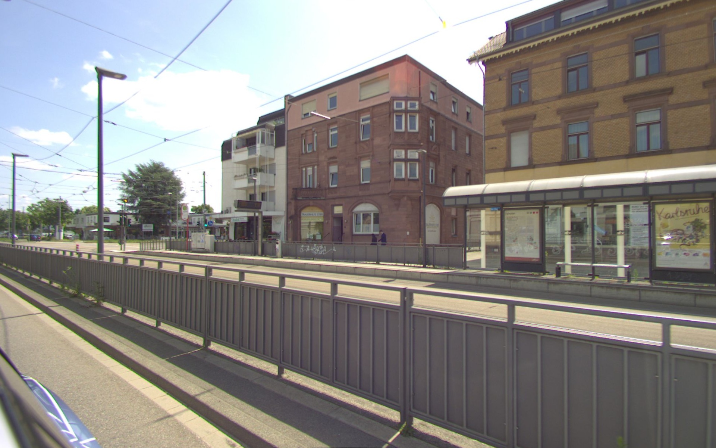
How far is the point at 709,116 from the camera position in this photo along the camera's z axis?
1683 centimetres

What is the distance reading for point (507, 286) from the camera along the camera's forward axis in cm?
1083

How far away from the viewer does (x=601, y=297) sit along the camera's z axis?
9.32 metres

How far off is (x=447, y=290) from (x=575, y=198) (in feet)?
14.2

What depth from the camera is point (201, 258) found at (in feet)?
80.0

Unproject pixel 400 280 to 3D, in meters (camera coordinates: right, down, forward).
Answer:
(1.71, 1.99, 13.24)

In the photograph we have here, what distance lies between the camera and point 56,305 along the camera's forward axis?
751 cm

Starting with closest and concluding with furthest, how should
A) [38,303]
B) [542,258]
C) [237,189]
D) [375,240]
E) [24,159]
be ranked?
[38,303] < [542,258] < [24,159] < [375,240] < [237,189]

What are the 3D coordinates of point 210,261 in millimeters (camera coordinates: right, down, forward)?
(-8502, 2228, 22198)

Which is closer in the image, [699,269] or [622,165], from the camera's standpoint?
[699,269]

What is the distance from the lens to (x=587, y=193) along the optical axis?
32.7 ft

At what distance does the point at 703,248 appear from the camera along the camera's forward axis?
9.72 m

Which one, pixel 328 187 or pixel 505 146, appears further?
pixel 328 187

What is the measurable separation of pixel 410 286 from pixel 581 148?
49.0 feet

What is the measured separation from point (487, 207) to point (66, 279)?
41.8 feet

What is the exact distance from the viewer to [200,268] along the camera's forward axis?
19701 mm

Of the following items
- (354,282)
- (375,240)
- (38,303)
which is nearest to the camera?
(38,303)

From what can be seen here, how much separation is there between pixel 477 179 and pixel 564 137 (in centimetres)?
1674

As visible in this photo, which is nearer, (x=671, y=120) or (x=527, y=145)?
(x=671, y=120)

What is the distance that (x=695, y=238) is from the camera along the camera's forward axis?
9.82 m

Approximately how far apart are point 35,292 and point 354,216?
23.2m

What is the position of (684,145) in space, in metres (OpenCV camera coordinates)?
(15.49, -3.50, 17.37)

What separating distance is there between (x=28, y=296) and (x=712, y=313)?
15.0 m
